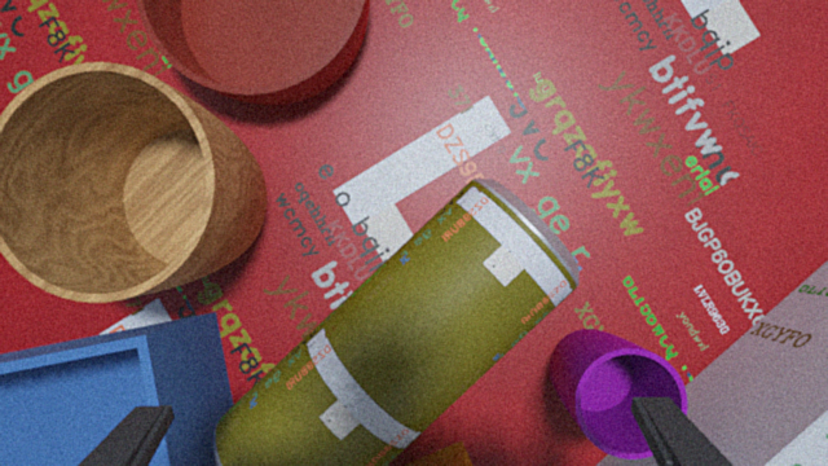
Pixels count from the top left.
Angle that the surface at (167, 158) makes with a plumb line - 90°
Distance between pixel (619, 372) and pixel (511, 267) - 3.1 inches
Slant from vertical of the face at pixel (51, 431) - 90°
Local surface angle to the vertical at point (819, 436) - 90°
